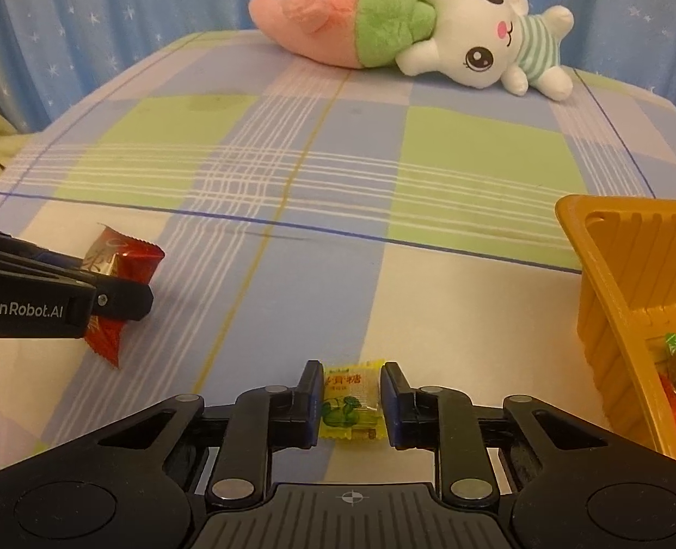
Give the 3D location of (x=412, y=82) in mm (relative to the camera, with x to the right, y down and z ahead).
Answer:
(76, -197, 383)

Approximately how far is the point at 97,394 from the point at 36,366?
0.054 m

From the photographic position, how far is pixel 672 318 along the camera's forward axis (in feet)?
0.617

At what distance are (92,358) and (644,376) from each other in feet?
0.835

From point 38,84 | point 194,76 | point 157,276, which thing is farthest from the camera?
point 38,84

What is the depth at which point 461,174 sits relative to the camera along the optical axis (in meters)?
0.279

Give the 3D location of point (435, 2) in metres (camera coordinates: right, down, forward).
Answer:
(0.096, -0.273, 0.335)

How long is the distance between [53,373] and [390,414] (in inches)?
7.73

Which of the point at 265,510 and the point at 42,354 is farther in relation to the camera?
the point at 42,354

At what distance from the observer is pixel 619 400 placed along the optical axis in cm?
13.9

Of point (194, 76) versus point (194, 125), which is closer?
point (194, 125)

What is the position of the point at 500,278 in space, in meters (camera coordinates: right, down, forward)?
(0.091, 0.002, 0.217)

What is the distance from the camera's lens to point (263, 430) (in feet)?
0.250

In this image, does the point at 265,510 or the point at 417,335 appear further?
the point at 417,335

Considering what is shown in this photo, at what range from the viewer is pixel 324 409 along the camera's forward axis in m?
0.134

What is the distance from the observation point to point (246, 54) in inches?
18.34

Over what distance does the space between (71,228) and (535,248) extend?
328 millimetres

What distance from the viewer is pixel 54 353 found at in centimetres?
19.4

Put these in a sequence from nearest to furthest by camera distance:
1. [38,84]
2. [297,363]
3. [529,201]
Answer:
[297,363]
[529,201]
[38,84]

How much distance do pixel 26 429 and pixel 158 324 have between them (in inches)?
4.03

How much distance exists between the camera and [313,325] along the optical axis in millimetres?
204

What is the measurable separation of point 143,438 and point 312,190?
0.717 ft

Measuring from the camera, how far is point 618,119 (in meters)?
0.350
